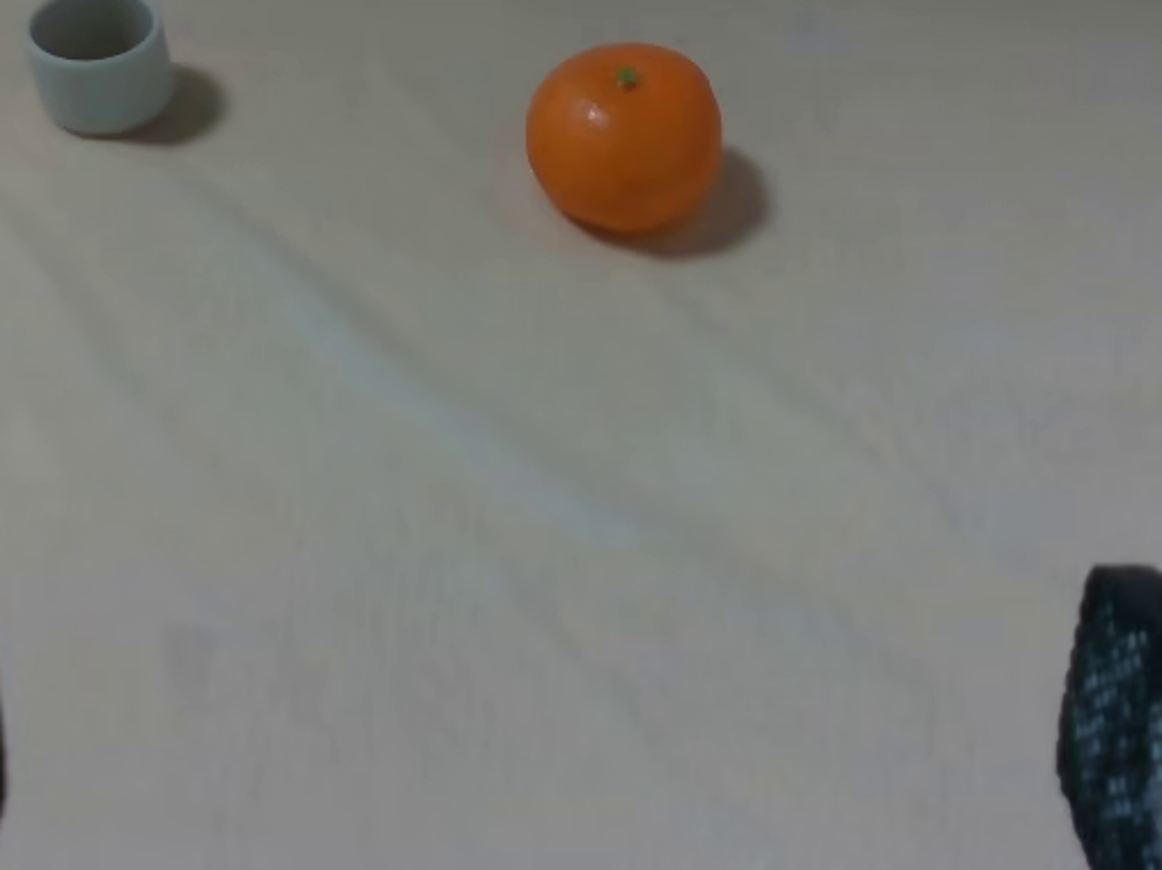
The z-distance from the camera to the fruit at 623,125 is 20.1 in.
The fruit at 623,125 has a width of 2.9 in.
